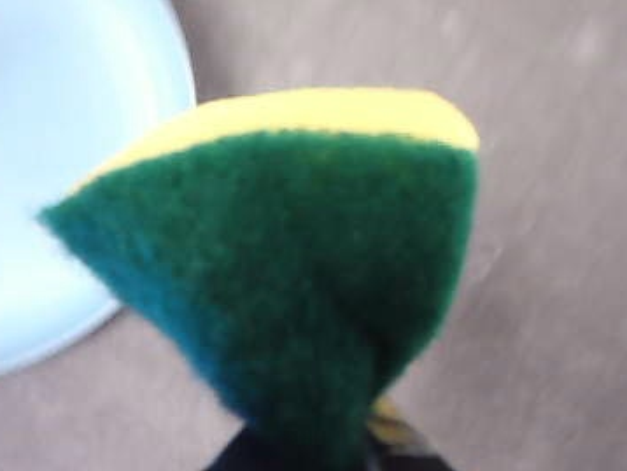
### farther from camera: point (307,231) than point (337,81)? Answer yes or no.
no

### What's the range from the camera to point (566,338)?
approx. 366 mm

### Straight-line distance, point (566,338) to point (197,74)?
approx. 219 mm

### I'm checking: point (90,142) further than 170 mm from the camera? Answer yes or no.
yes

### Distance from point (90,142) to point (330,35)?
approx. 135 mm

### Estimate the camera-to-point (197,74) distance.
approx. 394 mm

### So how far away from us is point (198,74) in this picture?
approx. 394 mm

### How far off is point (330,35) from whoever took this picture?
approx. 411 mm

